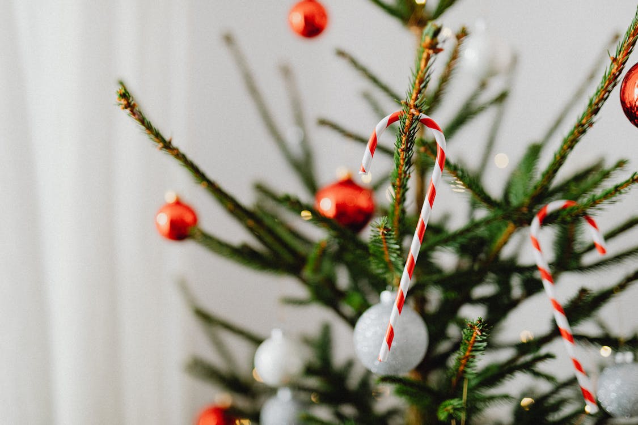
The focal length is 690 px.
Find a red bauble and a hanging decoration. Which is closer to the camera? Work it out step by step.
Red bauble: at (346, 203), depth ≈ 58.0 cm
Hanging decoration: at (552, 293), depth ≈ 49.1 cm
Depths: 49.1 < 58.0
Closer to the camera: hanging decoration
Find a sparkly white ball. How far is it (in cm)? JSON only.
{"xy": [401, 341], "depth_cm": 48.0}
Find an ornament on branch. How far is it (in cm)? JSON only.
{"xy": [420, 221], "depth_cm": 45.7}
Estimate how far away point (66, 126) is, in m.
0.717
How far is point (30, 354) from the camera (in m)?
0.652
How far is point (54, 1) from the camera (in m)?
0.701
